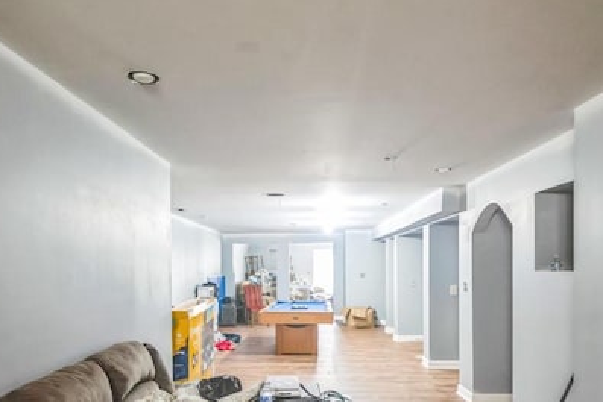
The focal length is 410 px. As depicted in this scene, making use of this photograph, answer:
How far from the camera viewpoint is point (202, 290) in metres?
9.15

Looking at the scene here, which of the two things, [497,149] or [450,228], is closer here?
[497,149]

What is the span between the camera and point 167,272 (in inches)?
144

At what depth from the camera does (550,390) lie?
304 cm

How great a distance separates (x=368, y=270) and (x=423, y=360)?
4312 mm

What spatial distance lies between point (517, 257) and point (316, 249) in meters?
9.57

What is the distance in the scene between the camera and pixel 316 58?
71.7 inches

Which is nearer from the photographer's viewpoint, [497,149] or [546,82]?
[546,82]

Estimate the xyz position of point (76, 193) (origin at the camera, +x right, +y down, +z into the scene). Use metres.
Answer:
(-1.20, -0.03, 2.20)

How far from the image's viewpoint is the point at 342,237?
11.4 m

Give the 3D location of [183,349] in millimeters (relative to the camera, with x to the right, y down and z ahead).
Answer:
(-1233, 1558, 4141)

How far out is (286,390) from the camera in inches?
95.3

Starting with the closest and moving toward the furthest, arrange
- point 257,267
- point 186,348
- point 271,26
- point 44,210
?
point 271,26 → point 44,210 → point 186,348 → point 257,267

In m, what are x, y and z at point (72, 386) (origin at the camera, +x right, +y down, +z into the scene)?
(-1.02, 0.83, 1.74)

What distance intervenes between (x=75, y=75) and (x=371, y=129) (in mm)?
1713

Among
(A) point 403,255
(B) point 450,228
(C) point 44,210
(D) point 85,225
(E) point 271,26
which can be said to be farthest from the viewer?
(A) point 403,255

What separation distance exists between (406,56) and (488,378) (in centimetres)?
392

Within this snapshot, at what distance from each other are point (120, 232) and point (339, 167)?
1.98 metres

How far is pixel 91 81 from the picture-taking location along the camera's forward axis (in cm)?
204

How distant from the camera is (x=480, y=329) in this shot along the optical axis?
174 inches

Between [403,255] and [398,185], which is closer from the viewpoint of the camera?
[398,185]

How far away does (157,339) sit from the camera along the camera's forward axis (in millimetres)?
3279

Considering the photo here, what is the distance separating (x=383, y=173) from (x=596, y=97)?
2.01m
